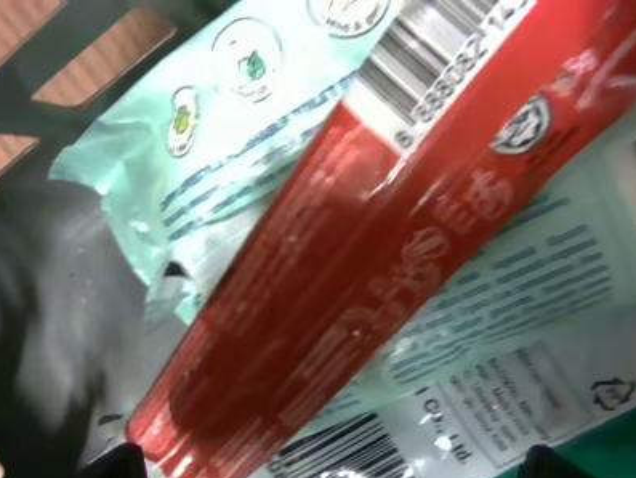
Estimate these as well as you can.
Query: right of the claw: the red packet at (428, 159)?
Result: Yes.
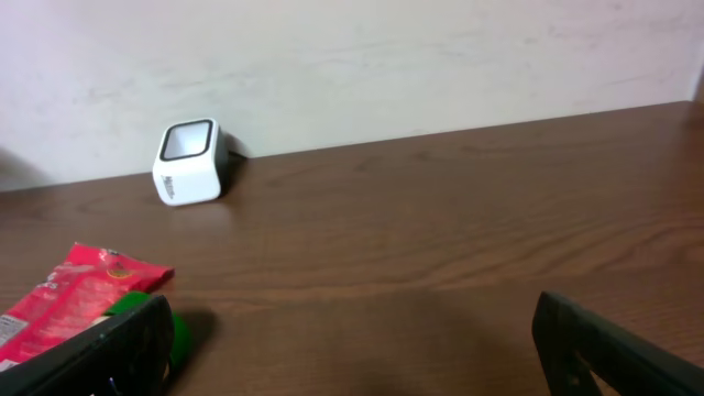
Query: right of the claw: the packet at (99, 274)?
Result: No.
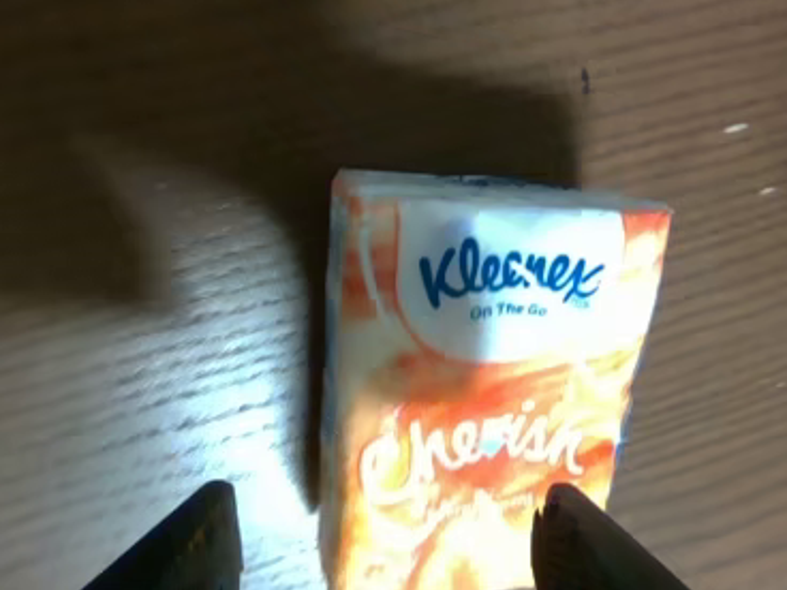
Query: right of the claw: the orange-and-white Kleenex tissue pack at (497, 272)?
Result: Yes.
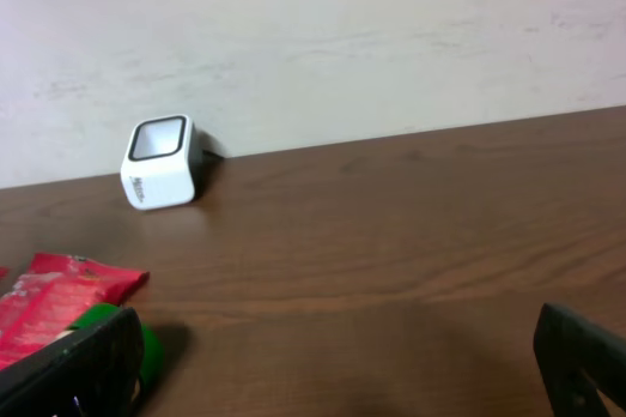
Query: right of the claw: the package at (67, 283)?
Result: No.
